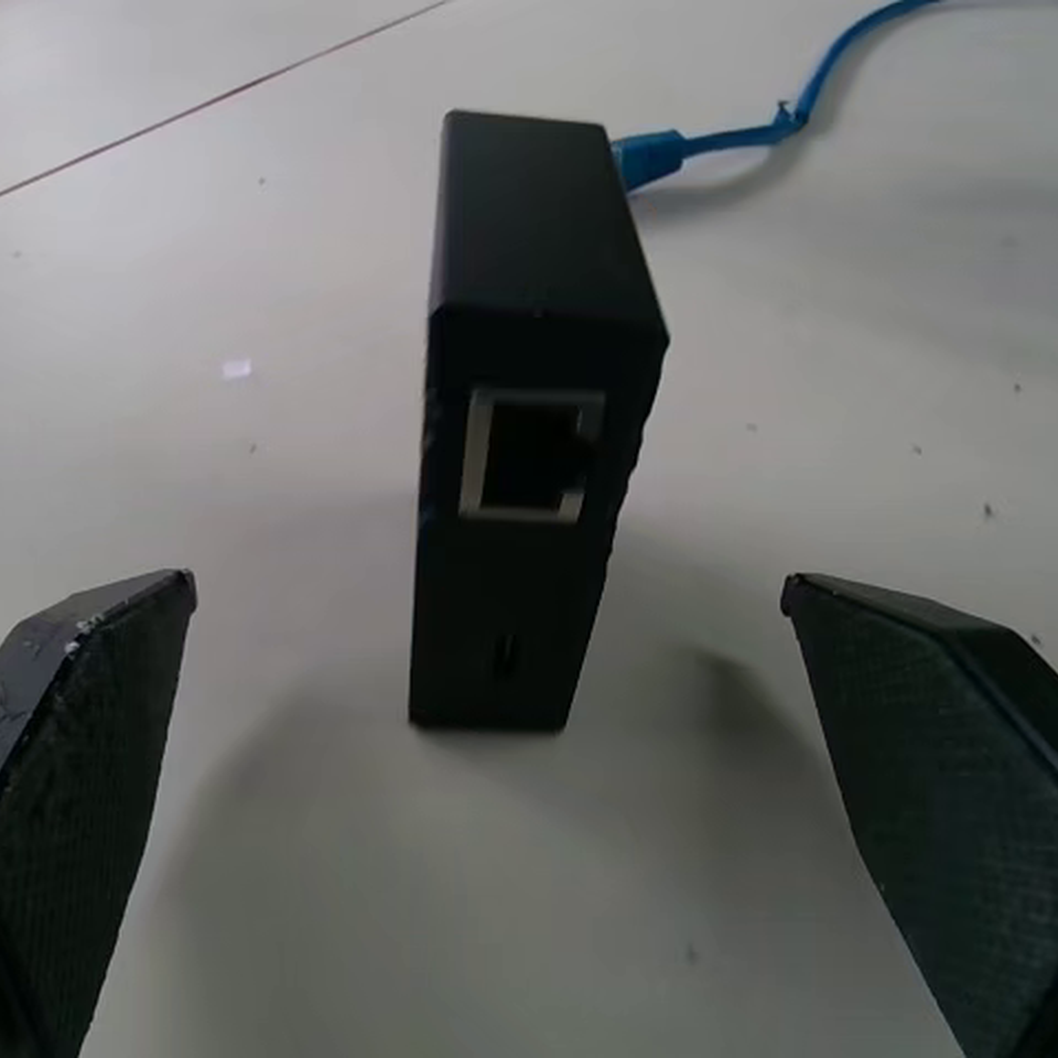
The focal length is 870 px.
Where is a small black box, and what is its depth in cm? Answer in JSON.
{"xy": [549, 340], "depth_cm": 7.4}
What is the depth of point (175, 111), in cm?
25.1
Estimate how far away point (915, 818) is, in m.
0.075
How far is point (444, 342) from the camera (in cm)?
7.5
